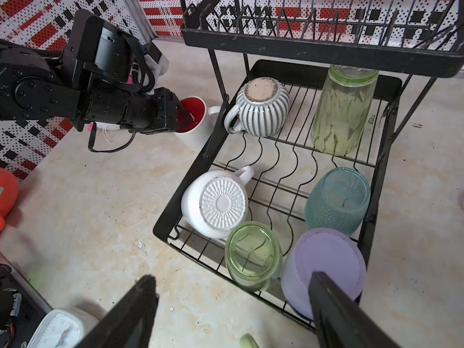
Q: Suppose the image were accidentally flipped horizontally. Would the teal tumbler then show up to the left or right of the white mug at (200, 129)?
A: Left
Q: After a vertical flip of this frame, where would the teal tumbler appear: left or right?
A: Right
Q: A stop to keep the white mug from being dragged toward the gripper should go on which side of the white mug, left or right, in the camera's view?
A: Right
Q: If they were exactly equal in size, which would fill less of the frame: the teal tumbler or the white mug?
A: The white mug
